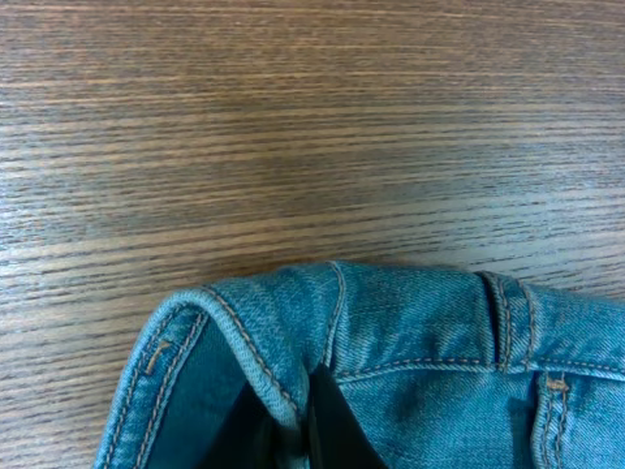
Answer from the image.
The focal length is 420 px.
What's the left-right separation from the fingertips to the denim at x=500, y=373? right: 5.6 cm
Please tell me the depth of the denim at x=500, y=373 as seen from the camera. 11.2 cm
